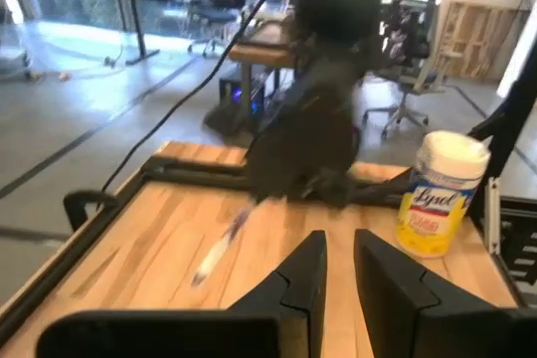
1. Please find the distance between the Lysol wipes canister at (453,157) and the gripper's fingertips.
17.2 inches
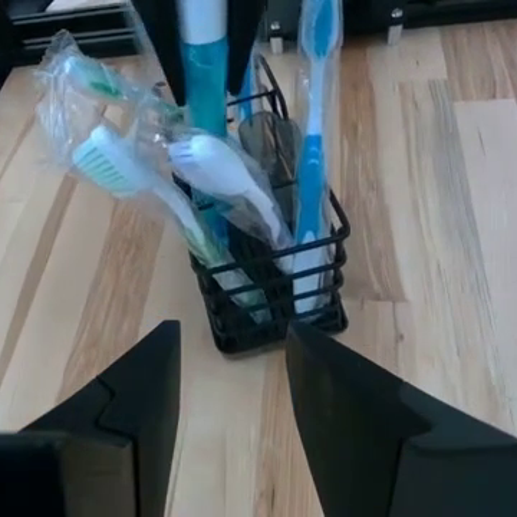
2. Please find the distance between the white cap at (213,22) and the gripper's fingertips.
5.0 inches
